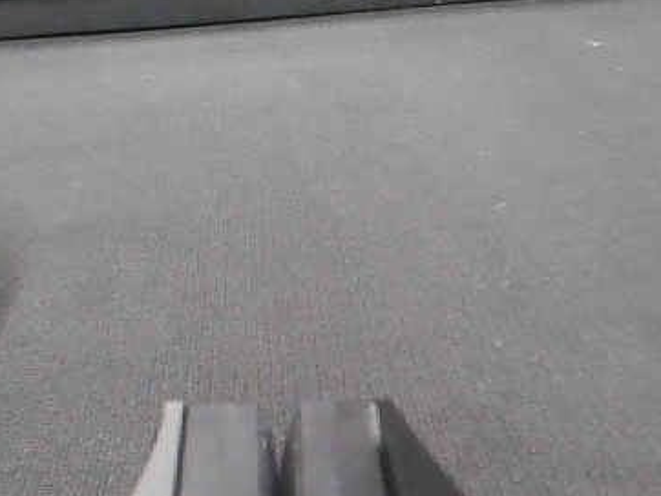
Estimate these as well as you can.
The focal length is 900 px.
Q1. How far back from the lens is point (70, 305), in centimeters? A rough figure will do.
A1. 43

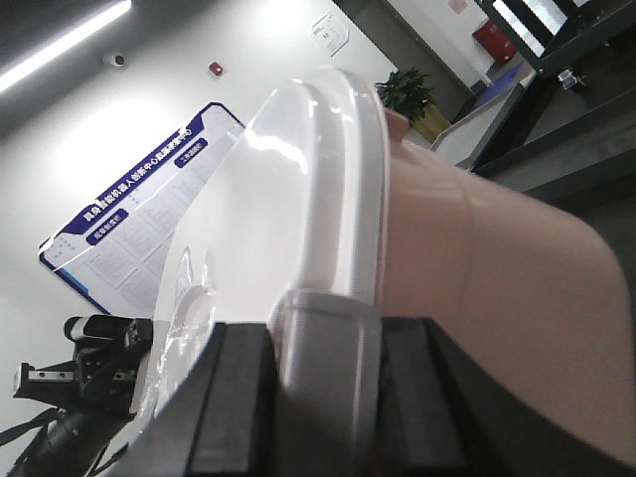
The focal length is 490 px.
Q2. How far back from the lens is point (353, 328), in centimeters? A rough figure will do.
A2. 10

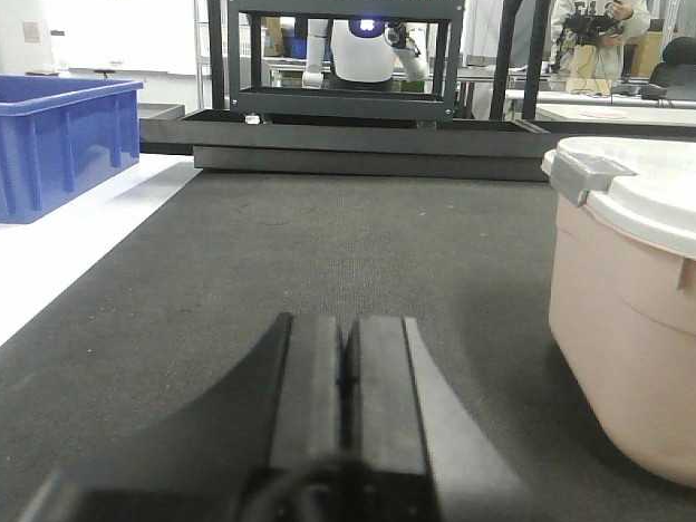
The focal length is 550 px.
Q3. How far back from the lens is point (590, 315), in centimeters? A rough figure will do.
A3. 36

